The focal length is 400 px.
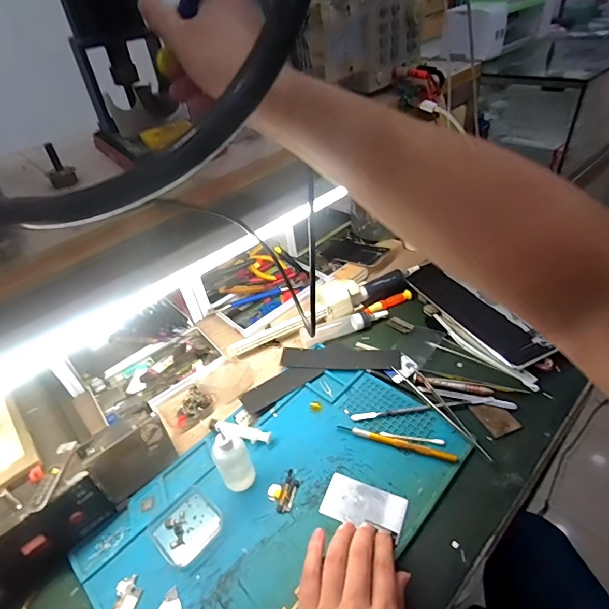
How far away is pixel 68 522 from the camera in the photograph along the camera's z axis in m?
0.384

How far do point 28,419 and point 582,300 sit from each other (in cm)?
51.1

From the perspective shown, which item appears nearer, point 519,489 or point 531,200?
point 531,200

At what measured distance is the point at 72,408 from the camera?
1.788 feet

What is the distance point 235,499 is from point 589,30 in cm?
204.0

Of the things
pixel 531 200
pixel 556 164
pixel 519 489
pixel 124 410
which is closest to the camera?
pixel 531 200

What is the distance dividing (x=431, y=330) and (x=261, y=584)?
0.379 metres

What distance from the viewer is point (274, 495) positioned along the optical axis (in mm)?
424

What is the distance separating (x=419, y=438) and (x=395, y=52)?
46.4 centimetres

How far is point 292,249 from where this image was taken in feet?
2.478

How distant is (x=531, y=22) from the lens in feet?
4.345

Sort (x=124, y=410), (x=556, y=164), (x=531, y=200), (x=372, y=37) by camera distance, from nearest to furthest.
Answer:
1. (x=531, y=200)
2. (x=372, y=37)
3. (x=124, y=410)
4. (x=556, y=164)

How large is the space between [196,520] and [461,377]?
0.349m

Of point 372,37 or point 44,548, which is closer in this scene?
point 44,548

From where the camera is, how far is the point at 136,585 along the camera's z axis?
374mm

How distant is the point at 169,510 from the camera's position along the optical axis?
1.388 ft

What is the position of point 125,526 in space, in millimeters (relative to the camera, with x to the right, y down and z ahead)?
(-186, 231, 418)

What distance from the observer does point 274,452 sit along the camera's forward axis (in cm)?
46.5

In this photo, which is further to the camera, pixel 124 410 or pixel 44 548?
pixel 124 410

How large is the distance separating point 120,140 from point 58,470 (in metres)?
0.330

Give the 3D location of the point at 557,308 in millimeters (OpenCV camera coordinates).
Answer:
(142, 2, 225)

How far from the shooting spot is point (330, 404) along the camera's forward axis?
0.508 m

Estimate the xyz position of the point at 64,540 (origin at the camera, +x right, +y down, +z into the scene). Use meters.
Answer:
(-0.230, 0.227, 0.385)
